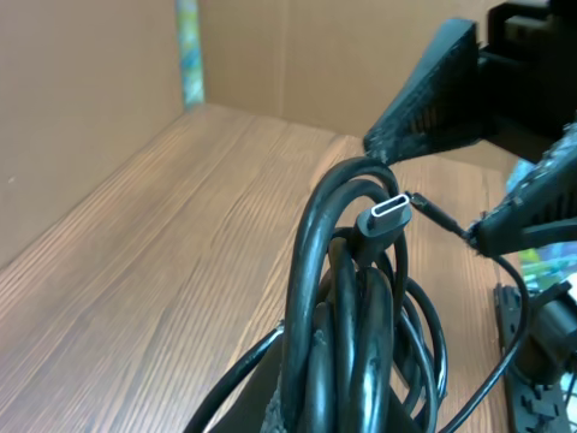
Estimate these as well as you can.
**Find the depth of the surface at x=265, y=117.**
Roughly 40.4 inches.

**Find the depth of the surface at x=89, y=142.**
Roughly 28.7 inches.

**Find the depth of the surface at x=188, y=389.**
Roughly 19.5 inches.

**Find the depth of the surface at x=250, y=112.**
Roughly 40.9 inches.

**Find the depth of the surface at x=141, y=166.**
Roughly 32.8 inches.

**Find the depth of the surface at x=356, y=333.**
Roughly 3.0 inches.

**From the surface at x=356, y=333, how far is the surface at x=265, y=117?**
Roughly 39.1 inches.

**Can you tell how far the surface at x=339, y=63 is from the camera?**
Roughly 34.8 inches.

